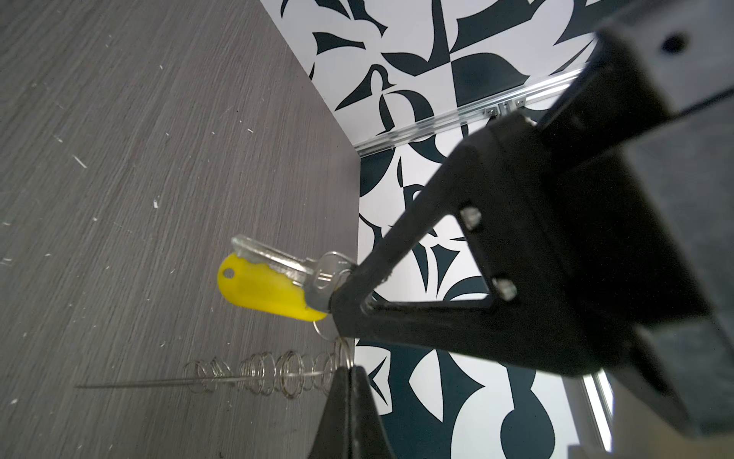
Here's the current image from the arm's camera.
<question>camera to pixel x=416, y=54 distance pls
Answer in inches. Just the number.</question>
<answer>23.0</answer>
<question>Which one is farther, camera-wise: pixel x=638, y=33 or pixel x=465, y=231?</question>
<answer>pixel x=465, y=231</answer>
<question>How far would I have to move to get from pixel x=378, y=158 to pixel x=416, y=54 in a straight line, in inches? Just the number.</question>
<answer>10.8</answer>
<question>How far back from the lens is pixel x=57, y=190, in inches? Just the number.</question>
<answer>7.4</answer>
